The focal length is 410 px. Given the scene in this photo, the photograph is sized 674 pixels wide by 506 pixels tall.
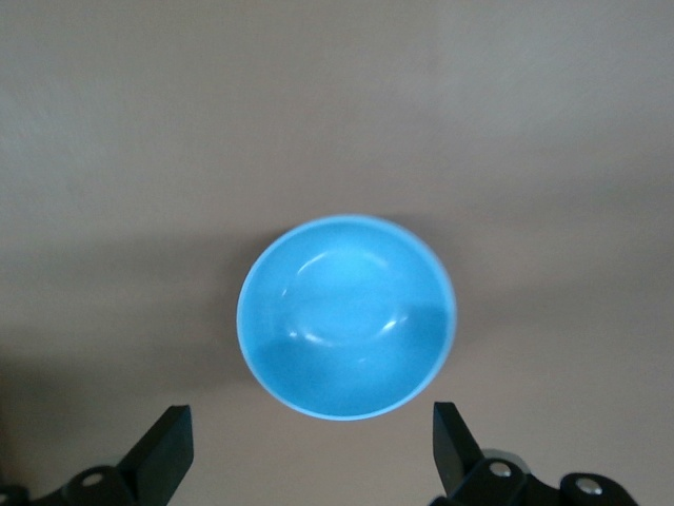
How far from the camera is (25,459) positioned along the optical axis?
1.059 feet

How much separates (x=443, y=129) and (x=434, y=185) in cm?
3.8

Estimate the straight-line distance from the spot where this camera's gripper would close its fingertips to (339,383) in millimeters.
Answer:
119

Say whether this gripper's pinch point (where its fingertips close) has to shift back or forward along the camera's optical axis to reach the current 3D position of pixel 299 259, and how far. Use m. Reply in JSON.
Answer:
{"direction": "forward", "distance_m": 0.110}

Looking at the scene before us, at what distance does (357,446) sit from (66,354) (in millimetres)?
236

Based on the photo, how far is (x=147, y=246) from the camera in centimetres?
28.9

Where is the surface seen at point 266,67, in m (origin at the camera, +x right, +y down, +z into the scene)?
(-0.048, -0.124, 0.267)

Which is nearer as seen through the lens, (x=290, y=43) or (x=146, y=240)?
(x=290, y=43)

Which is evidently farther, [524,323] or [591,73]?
[524,323]

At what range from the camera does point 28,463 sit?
324mm

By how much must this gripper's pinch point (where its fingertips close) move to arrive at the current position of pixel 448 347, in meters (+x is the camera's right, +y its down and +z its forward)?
(0.078, -0.006, 0.093)

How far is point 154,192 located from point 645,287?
37.1cm

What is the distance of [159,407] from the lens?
1.043 feet

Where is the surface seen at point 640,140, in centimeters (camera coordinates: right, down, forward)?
(21.3, -8.3, 28.7)

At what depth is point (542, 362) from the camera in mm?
322

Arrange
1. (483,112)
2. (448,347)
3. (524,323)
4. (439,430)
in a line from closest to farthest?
(439,430) < (448,347) < (483,112) < (524,323)

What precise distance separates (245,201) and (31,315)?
0.594 ft

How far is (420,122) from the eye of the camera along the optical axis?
0.28 metres

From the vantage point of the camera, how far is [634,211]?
298 millimetres

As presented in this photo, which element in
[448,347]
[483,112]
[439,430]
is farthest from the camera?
[483,112]

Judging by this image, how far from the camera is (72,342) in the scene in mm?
303

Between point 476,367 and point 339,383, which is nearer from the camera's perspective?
point 339,383

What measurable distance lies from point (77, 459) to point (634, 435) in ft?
1.50

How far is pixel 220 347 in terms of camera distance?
0.31 m

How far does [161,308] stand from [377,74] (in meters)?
0.23

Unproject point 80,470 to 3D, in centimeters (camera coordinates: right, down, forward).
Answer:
(-21.0, 17.2, 32.7)

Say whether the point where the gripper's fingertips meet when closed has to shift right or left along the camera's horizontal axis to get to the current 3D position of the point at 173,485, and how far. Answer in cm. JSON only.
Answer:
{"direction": "left", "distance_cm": 4.5}
